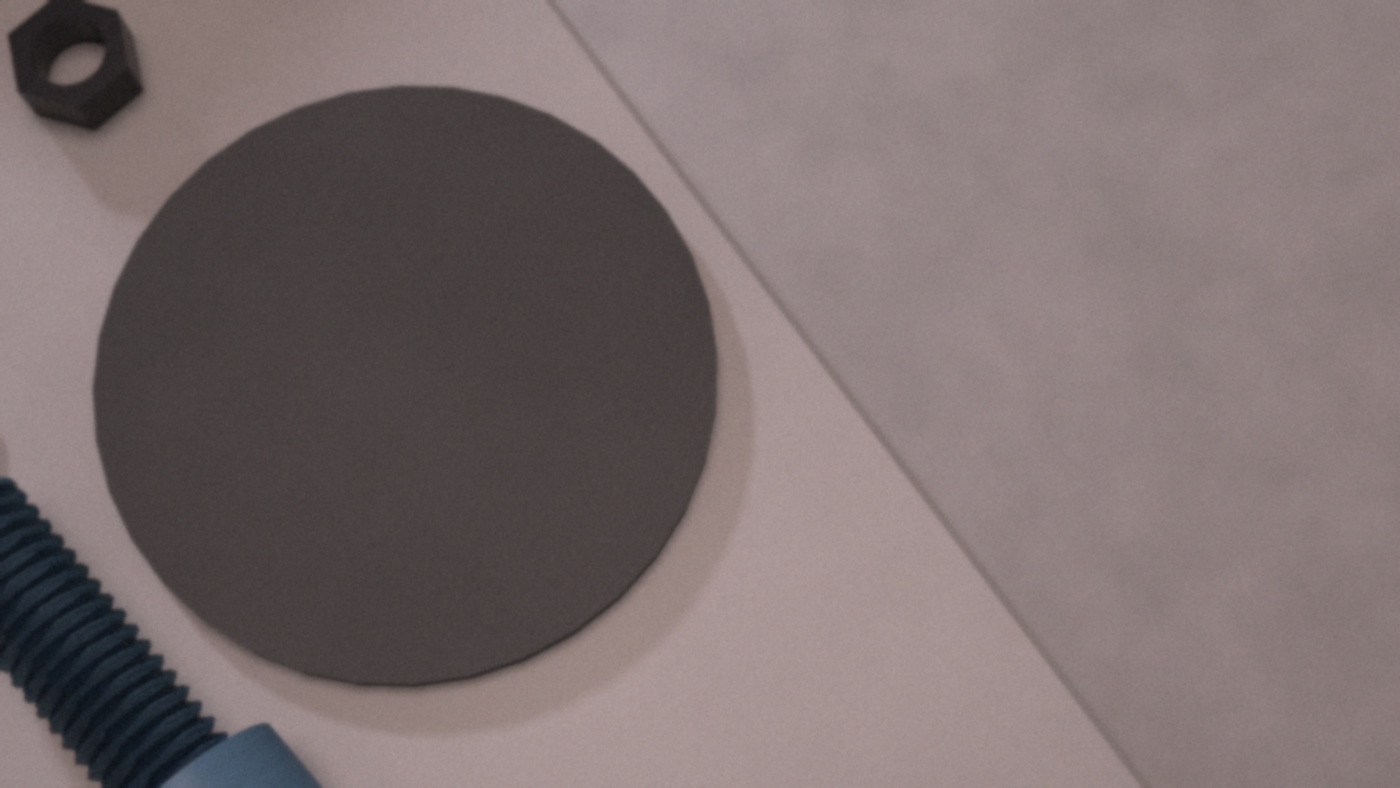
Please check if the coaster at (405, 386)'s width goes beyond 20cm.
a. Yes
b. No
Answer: b.
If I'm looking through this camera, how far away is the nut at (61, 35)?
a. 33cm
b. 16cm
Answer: a.
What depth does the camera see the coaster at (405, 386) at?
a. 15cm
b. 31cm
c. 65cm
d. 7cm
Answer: b.
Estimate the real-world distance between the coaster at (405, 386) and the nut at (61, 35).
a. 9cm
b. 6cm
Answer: a.
